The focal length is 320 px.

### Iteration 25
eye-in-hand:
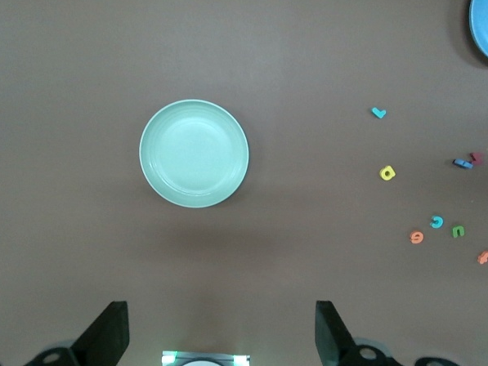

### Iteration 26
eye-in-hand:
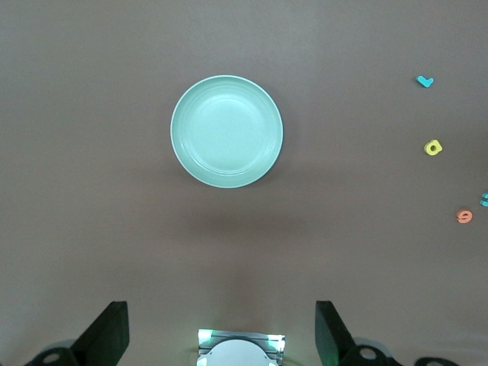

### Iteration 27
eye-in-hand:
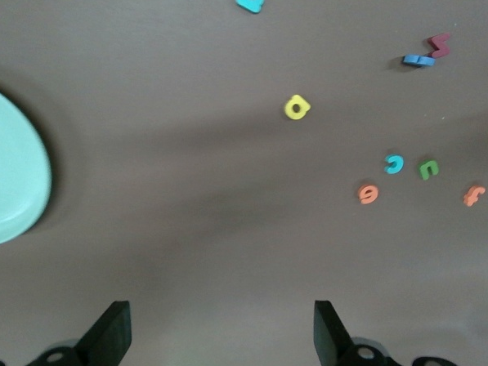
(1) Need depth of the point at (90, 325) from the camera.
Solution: 17.5 inches from the camera.
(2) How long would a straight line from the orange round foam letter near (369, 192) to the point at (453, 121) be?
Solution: The distance is about 5.5 inches.
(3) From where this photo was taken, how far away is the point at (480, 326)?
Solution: Roughly 22.2 inches.
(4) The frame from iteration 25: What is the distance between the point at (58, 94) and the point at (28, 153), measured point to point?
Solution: Approximately 5.1 inches.
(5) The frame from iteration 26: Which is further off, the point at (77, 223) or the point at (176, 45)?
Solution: The point at (77, 223) is the more distant one.
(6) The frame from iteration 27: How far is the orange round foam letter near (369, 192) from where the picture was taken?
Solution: 16.8 inches.
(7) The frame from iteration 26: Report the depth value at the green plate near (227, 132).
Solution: Looks like 22.8 inches.
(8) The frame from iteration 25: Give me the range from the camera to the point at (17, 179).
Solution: Maybe 23.5 inches.
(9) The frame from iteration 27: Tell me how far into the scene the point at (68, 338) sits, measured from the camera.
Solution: The point at (68, 338) sits about 17.6 inches away.
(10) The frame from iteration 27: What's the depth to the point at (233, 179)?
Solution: Roughly 15.6 inches from the viewpoint.
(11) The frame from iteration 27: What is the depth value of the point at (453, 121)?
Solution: Around 16.2 inches.
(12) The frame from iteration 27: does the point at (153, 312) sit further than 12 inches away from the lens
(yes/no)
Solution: yes
